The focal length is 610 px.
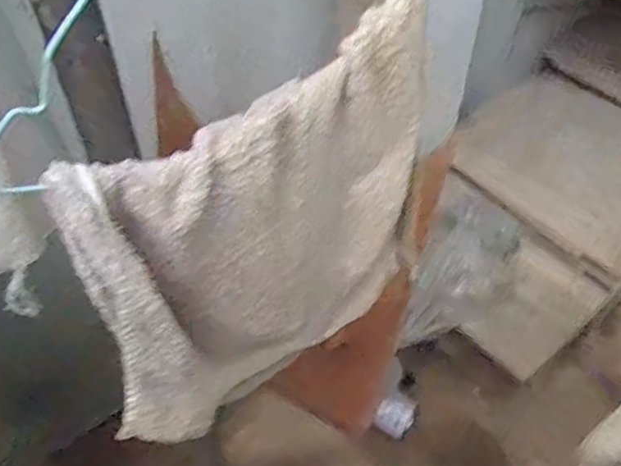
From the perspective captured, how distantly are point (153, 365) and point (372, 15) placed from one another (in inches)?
12.30

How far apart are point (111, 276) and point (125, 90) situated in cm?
19.4

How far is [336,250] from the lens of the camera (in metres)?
0.59

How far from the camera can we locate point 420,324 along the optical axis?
57.71 inches

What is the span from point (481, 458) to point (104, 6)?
1298 mm

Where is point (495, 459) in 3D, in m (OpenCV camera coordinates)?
(0.422, 0.515, 1.398)

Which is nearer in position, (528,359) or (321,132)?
(321,132)

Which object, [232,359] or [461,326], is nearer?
[232,359]

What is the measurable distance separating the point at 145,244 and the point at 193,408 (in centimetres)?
18.7

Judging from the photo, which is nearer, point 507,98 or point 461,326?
point 461,326

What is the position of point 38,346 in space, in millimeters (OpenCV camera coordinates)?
(-521, 218, 1161)

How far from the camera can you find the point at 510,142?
1.88m

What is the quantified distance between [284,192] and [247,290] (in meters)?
0.10

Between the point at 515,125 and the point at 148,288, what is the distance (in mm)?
1667

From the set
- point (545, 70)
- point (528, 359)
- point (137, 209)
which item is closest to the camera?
point (137, 209)

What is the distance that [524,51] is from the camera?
1.99 metres

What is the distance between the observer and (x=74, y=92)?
0.48 m

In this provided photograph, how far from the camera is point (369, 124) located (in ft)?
1.66

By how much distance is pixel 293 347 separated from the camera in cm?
68.1

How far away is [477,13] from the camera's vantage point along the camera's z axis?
1488 mm

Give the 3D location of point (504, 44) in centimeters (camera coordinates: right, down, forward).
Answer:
(61.6, -59.8, 198.1)

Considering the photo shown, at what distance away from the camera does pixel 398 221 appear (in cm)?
65.3

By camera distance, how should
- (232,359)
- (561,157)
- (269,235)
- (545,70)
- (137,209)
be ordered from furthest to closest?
(545,70), (561,157), (232,359), (269,235), (137,209)
